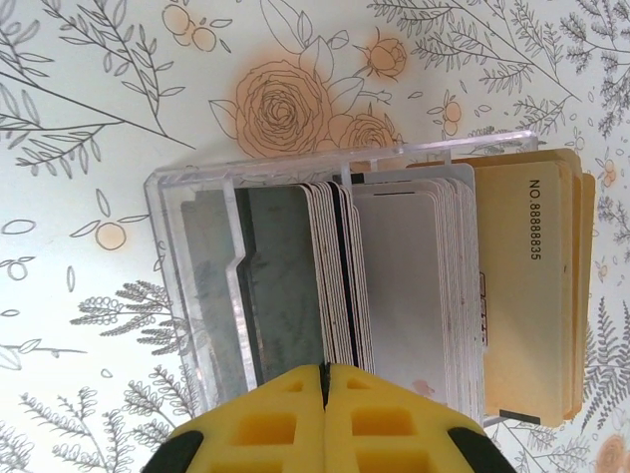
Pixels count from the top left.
Of the point at [376, 148] and the point at [135, 211], nearest the camera position is the point at [135, 211].
The z-distance from the camera to the tan card at [535, 288] is one hundred twenty-one millimetres.
The nearer to the camera, of the point at [120, 405] and the point at [564, 429], is the point at [120, 405].
From the lens, the point at [37, 345] is about one hundred twenty-seven millimetres away.
